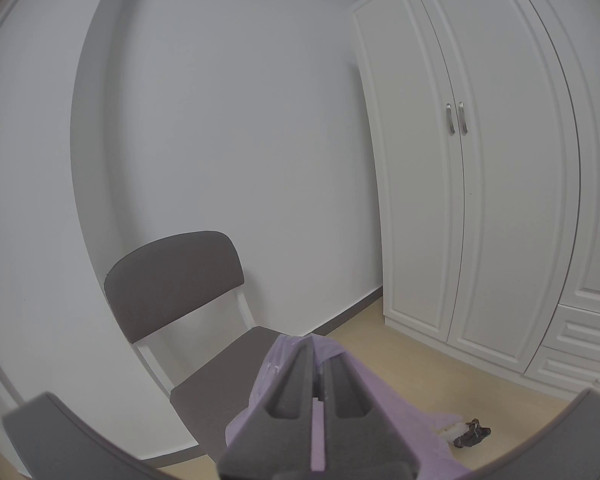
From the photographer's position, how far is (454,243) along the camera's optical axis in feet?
2.064

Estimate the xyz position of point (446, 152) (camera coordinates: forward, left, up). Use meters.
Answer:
(0.560, -0.524, 0.318)

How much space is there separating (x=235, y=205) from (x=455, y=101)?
907 mm

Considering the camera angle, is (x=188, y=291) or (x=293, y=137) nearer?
(x=188, y=291)

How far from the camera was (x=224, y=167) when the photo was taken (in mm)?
720

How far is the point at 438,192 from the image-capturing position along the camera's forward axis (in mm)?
636

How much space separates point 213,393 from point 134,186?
687 millimetres

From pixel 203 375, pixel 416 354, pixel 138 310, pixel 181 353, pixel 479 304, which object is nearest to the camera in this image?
pixel 138 310

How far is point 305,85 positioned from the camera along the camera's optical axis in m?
0.827

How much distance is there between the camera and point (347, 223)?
3.584ft

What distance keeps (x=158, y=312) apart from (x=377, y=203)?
4.092 feet

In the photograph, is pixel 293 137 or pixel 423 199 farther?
pixel 293 137

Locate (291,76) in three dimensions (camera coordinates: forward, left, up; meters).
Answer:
(0.782, 0.051, 0.791)

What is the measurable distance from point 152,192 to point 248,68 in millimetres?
655

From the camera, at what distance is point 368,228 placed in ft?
3.932

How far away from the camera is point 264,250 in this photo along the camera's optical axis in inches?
33.70

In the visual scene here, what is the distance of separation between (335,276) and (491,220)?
804mm

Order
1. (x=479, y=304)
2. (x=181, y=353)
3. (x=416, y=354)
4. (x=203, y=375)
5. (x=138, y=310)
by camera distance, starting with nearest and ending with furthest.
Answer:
(x=138, y=310)
(x=203, y=375)
(x=479, y=304)
(x=181, y=353)
(x=416, y=354)

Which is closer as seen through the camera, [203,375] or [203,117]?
[203,375]

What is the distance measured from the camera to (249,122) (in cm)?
73.5

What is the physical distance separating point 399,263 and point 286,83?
1019 millimetres

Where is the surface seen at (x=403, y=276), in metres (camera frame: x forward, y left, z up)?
(0.887, -0.507, -0.183)

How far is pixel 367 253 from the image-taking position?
122.7 centimetres
